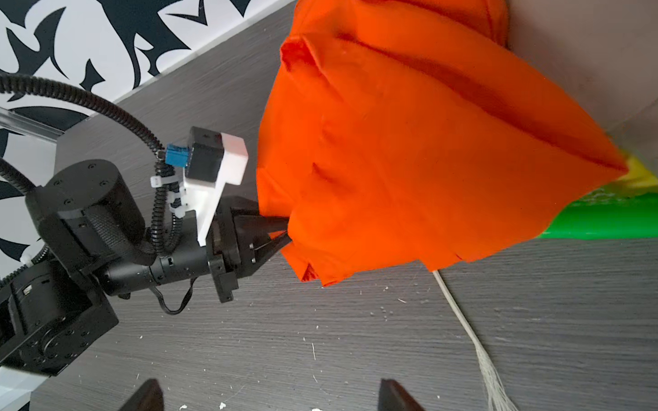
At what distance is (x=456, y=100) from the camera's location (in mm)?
171

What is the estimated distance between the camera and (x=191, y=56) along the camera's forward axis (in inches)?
21.44

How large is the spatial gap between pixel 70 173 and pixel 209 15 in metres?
0.385

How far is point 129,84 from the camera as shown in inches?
23.83

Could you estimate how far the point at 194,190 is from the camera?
0.222 meters

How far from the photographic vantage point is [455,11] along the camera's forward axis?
201 millimetres

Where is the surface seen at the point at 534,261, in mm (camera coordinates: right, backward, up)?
(162, -283, -44)

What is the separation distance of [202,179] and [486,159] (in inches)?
7.04

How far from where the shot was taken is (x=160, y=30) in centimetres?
49.9

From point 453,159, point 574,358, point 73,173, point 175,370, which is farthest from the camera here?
point 175,370

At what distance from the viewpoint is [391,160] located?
0.183 meters

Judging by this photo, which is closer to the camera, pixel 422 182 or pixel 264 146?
pixel 422 182

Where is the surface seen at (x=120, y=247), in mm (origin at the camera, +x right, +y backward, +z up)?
(-162, -210, -30)

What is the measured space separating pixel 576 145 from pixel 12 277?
396 mm

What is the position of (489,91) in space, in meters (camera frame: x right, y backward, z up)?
(0.079, -0.177, 0.054)

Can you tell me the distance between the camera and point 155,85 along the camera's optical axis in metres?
0.550

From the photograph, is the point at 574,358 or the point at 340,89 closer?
the point at 340,89

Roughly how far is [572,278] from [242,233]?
0.264m

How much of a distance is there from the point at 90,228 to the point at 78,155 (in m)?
0.617

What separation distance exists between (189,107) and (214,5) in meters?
0.152

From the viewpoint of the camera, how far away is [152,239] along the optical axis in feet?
0.773

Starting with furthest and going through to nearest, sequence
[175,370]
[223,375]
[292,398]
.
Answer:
[175,370] → [223,375] → [292,398]

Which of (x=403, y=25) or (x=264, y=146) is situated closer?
(x=403, y=25)
